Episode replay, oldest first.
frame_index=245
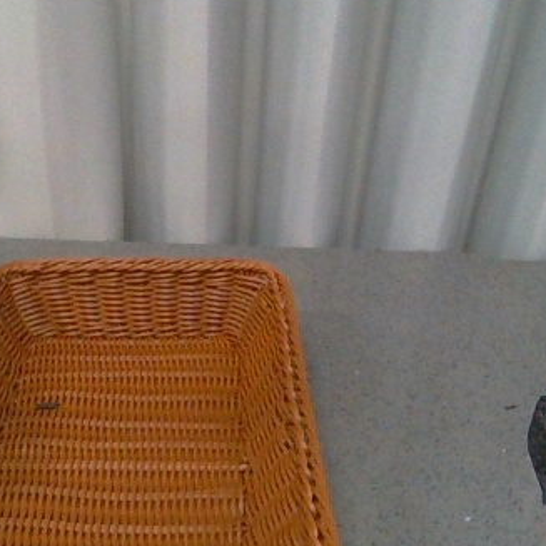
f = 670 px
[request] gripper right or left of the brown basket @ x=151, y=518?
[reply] right
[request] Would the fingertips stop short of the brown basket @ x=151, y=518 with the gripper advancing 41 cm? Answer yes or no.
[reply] no
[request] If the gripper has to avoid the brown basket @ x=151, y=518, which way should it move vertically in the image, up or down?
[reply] up
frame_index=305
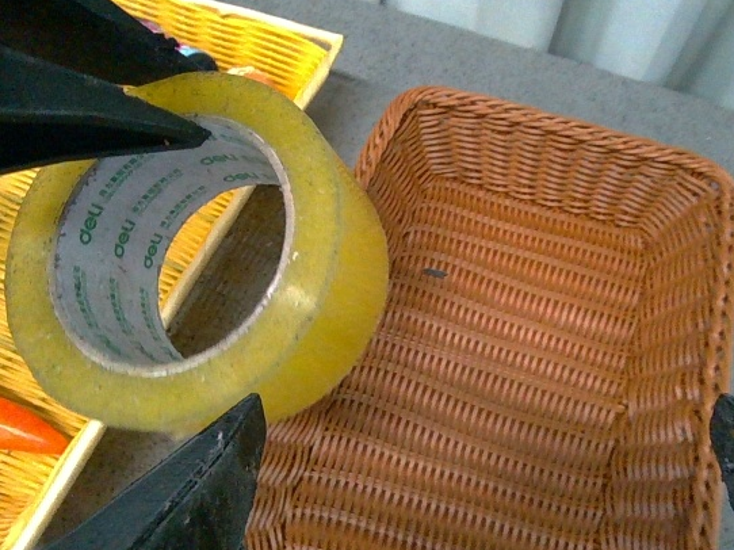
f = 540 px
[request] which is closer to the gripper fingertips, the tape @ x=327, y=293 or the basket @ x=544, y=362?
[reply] the tape
